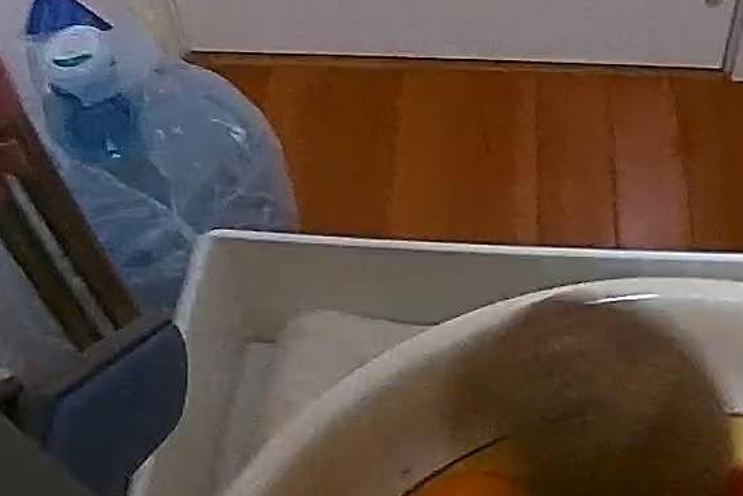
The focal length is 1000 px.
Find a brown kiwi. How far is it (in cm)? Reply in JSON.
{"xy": [632, 401], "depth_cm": 18.9}
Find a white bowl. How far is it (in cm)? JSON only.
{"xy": [372, 437], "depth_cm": 20.3}
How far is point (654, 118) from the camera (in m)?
1.31
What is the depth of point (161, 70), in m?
0.80
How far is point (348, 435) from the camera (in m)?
0.20
